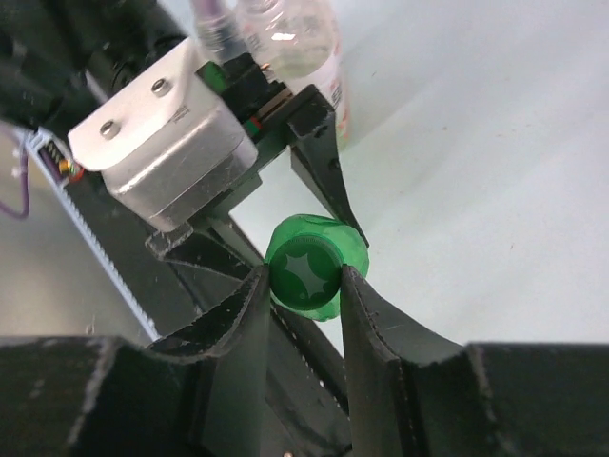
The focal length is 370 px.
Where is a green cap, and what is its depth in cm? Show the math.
Pixel: (305, 266)
Edge pixels: (306, 235), (306, 309)
Size in pixels = 309 - 235 = 74 px
True size ≈ 3.0 cm
Depth = focal length * true size / size in pixels = 370 * 3.0 / 74 = 15.0 cm
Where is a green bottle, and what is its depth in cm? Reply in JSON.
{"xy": [311, 247], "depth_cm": 15.0}
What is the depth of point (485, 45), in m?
0.41
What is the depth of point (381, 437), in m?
0.07
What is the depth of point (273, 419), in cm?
39.5
